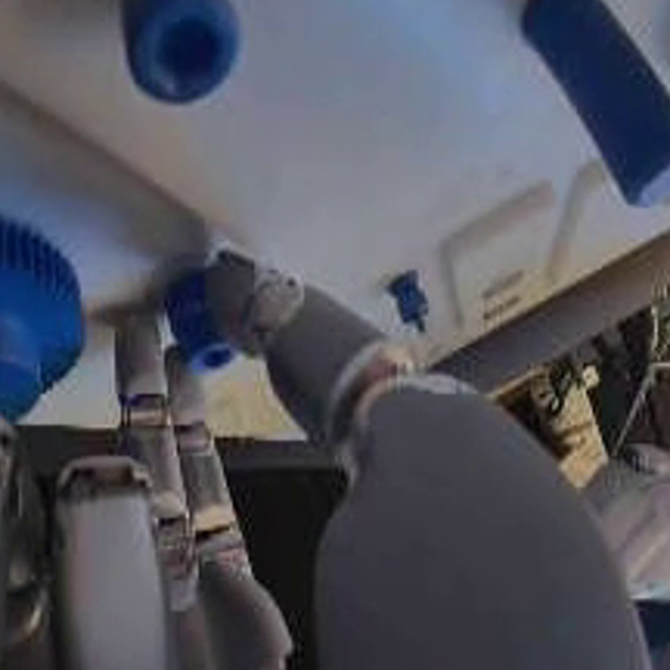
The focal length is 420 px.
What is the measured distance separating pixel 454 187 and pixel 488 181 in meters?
0.02

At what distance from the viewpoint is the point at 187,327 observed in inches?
4.89

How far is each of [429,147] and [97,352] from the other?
121 mm

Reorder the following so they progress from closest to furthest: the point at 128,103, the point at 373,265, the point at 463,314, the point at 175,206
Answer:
the point at 128,103 → the point at 175,206 → the point at 373,265 → the point at 463,314

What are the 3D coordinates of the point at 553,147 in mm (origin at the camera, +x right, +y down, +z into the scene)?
(82, -59, 146)

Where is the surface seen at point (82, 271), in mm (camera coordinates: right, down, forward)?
(-67, -17, 102)

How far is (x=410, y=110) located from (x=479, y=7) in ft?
0.09

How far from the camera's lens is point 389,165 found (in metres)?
0.12

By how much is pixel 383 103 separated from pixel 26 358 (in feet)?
0.32

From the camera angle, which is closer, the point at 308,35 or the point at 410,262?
the point at 308,35

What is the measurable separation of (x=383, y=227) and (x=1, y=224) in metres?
0.12

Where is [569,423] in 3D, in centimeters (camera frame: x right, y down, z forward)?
(94.8, 24.3, 154.3)

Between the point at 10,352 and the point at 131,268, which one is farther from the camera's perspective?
the point at 131,268

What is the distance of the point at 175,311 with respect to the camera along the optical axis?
12.5 centimetres

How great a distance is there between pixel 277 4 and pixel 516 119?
3.36 inches

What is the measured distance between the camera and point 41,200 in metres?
0.08

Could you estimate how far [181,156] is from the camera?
90mm

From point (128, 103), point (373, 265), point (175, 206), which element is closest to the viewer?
point (128, 103)

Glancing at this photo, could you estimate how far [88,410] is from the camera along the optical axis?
0.534ft

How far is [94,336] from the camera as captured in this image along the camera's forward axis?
126mm

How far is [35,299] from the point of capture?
83mm

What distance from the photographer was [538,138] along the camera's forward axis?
0.448 feet

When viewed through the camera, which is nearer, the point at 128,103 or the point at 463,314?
the point at 128,103
